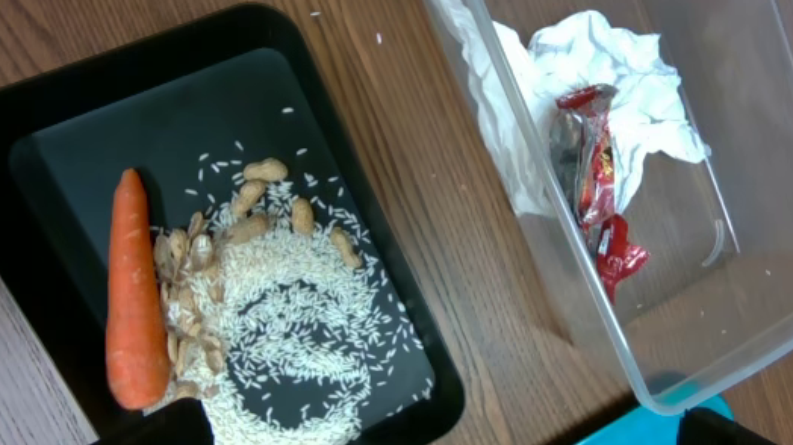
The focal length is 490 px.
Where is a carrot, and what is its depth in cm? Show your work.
Location: (138, 365)
Edge pixels: (137, 176), (137, 409)
Apparent size = 409 - 176 = 233 px
Real size ≈ 13.2 cm
Depth = focal length · real size / apparent size = 490 · 13.2 / 233 = 27.8 cm
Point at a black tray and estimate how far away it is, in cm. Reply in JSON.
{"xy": [35, 227], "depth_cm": 27.3}
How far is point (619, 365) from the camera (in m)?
0.282
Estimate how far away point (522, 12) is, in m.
0.335
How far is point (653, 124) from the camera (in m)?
0.326
